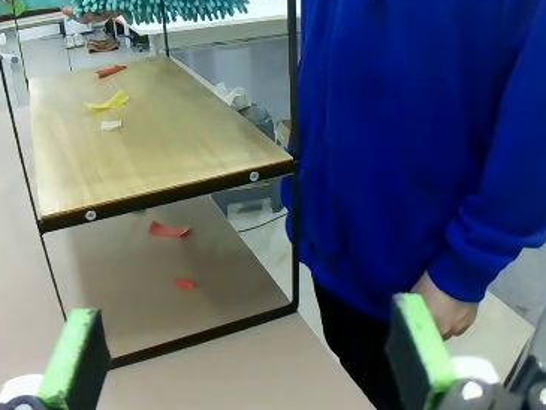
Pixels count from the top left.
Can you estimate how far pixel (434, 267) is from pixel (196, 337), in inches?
9.8

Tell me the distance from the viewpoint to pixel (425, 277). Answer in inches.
21.9

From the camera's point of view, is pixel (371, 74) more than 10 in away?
yes

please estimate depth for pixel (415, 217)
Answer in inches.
21.5

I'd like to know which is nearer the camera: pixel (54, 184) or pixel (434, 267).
pixel (54, 184)

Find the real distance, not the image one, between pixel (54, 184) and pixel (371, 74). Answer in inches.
12.2

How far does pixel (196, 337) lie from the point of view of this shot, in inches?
18.8

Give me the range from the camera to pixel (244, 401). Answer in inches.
16.5

